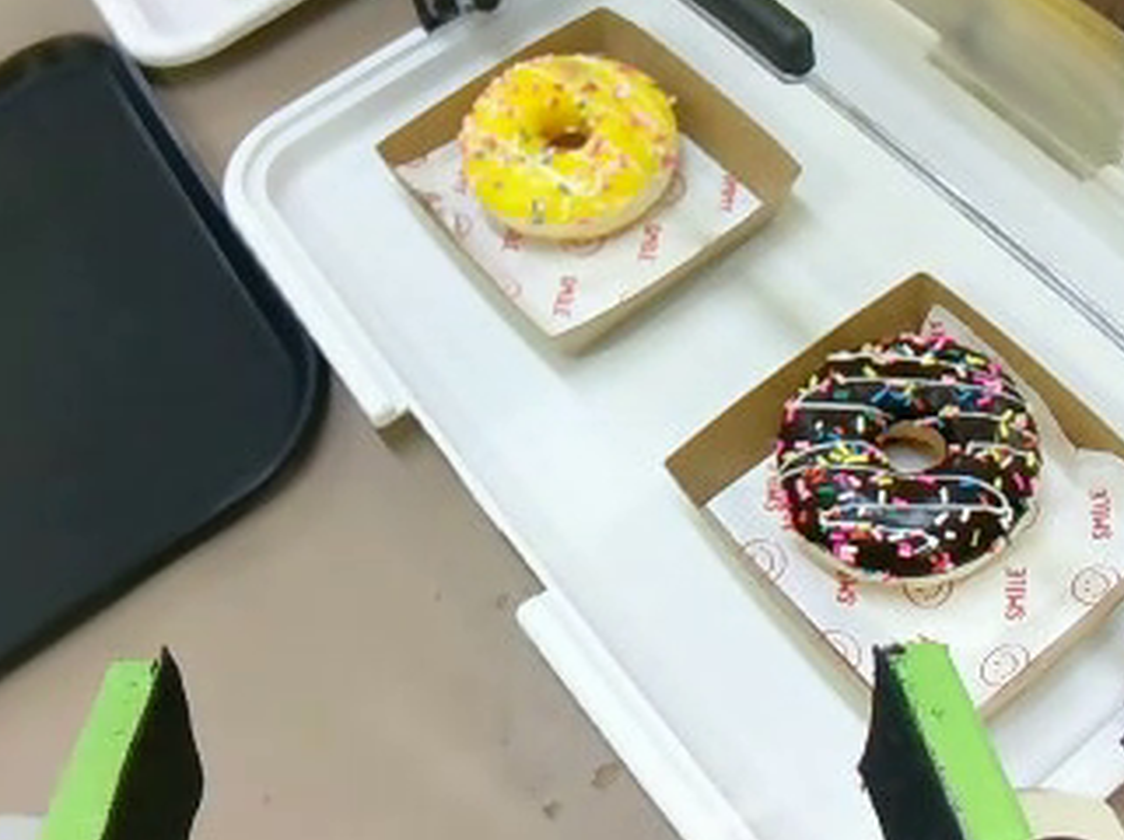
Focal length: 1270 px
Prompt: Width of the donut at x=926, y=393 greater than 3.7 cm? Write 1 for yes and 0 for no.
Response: 1

